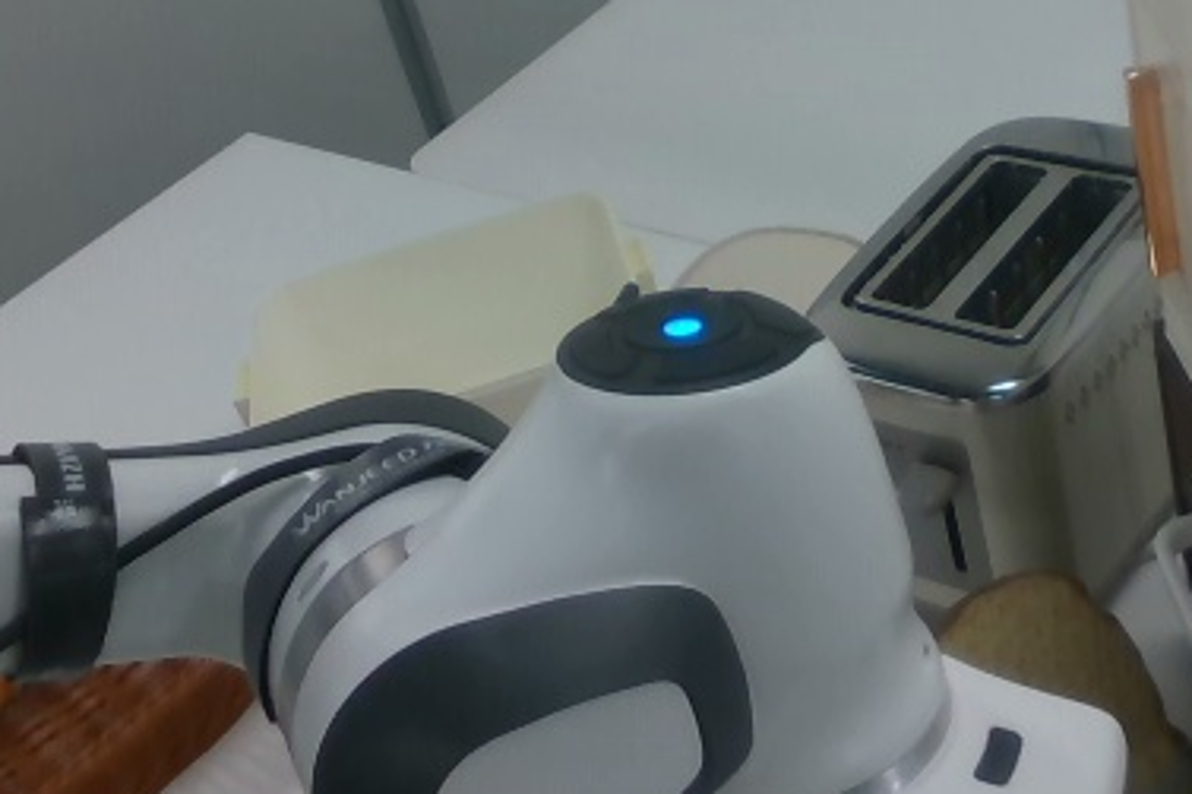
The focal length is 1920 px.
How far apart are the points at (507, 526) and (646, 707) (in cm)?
5.7
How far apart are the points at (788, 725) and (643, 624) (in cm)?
6.2
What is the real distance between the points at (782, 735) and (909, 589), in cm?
5.3
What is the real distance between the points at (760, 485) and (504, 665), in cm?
7.7
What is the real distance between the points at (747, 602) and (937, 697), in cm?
8.3
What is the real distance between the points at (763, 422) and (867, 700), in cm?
9.3
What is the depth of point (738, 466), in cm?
48.3
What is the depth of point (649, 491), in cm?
48.1
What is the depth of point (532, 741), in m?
0.46
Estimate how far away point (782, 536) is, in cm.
49.1
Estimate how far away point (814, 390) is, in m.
0.49
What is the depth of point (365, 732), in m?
0.47
